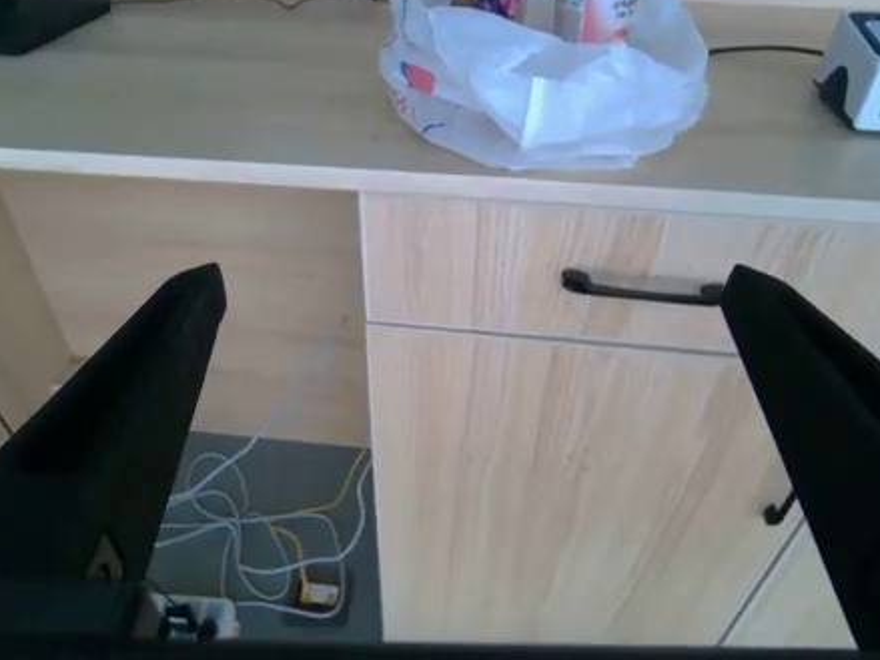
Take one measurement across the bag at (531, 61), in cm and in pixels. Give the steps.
True size: about 21.8 cm
Edges: (379, 65), (706, 58)
Size in pixels = sqrt((706 - 379)^2 + (65 - 58)^2) = 327 px
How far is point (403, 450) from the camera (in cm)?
61.6
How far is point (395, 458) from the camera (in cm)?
62.6
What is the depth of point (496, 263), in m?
0.473
